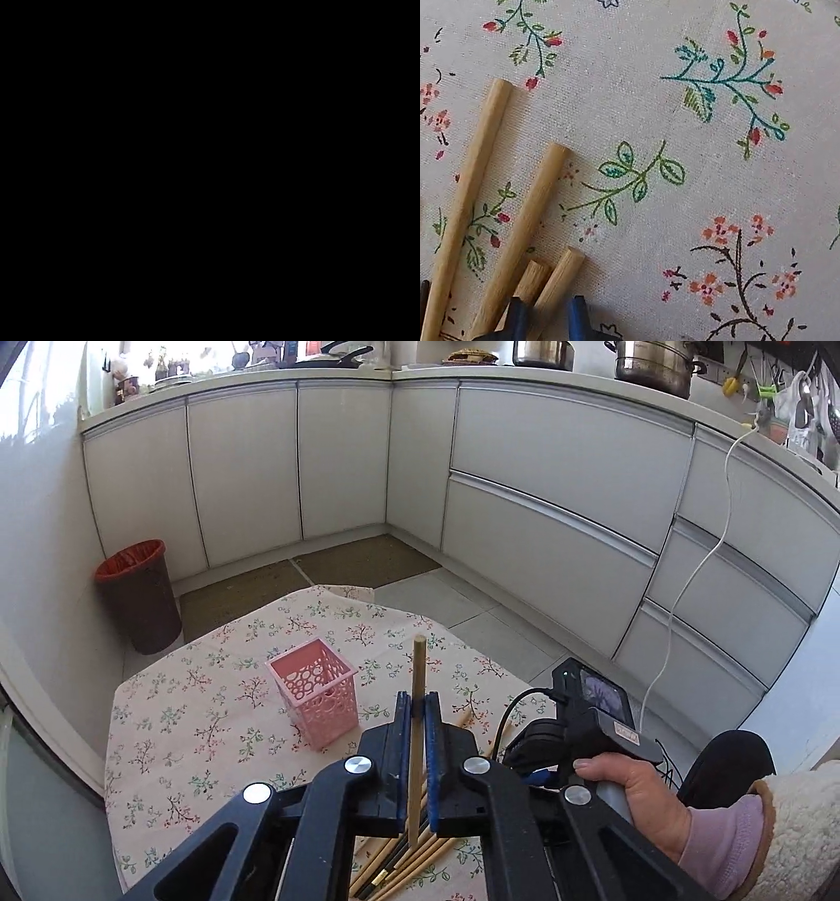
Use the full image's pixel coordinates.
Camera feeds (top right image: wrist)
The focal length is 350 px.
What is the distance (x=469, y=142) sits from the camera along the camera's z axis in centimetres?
12.5

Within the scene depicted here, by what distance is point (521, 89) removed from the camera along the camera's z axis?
4.92 inches

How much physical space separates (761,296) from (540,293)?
8.2 cm

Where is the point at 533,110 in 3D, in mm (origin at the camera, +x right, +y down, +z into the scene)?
(-35, -23, 124)

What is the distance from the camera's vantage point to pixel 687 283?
0.376 ft

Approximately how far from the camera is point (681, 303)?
0.375ft

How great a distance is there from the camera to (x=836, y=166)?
11.3 centimetres

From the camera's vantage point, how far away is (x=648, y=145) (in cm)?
11.9

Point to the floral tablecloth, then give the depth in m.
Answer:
(666, 78), 0.120 m

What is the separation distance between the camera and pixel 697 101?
119mm

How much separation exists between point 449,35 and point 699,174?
11.9cm

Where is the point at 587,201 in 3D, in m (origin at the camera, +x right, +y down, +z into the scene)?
(-0.015, 0.011, 0.120)

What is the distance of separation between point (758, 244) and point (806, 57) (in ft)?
0.240

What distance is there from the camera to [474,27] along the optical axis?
0.423 ft

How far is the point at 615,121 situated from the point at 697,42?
4.3 cm
